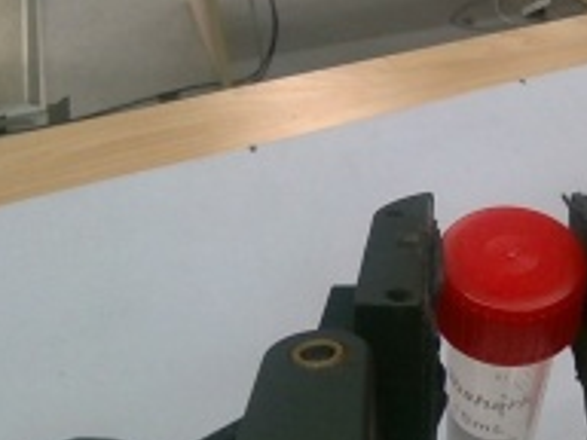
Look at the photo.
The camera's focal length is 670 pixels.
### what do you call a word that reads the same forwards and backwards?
a palindrome

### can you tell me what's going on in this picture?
a dark gripper has its jaws on either side of a clear tube with a red screw cap and handwriting on it, over a pale surface with a wooden edge.

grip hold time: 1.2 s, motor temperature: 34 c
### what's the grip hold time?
1.2 s

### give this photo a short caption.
a red-capped tube between the jaws of a gripper.

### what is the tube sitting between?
the two dark gripper jaws

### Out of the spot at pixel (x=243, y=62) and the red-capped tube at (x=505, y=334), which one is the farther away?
The spot at pixel (x=243, y=62)

